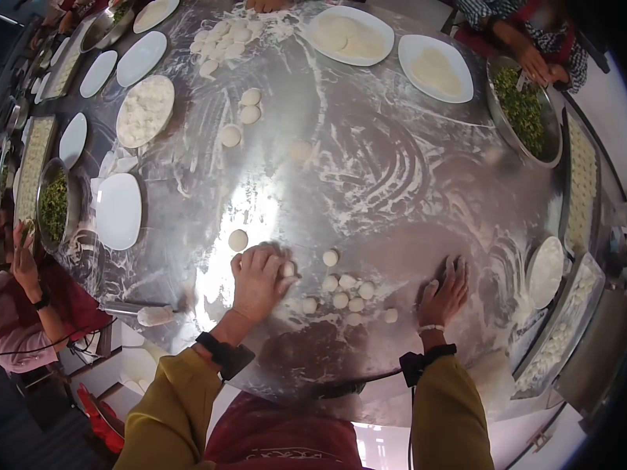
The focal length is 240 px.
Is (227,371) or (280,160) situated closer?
(227,371)

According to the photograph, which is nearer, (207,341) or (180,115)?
(207,341)

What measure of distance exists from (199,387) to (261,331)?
0.20 meters

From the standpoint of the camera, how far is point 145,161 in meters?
0.43

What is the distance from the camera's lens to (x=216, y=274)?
441 millimetres

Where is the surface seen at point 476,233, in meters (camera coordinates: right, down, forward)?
(0.346, 0.002, 0.424)

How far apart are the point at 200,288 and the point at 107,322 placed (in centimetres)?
73.9

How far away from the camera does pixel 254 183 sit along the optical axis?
0.43 m

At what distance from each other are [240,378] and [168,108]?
0.61 metres

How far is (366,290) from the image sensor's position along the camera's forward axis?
42.2 cm

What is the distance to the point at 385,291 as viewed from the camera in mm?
434

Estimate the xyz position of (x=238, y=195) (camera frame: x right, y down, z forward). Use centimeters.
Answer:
(-13.8, -7.4, 42.8)

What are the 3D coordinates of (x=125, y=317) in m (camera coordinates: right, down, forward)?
(-0.481, 0.226, 0.458)

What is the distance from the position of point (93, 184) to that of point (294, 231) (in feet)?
1.86

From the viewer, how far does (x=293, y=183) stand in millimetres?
424

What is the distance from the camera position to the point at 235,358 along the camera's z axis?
341 millimetres

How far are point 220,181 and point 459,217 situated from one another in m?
0.48

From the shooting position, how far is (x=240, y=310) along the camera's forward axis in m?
0.37

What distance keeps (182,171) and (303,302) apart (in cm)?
35.7

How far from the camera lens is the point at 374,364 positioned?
45.1 cm

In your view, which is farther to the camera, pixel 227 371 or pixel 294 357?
pixel 294 357
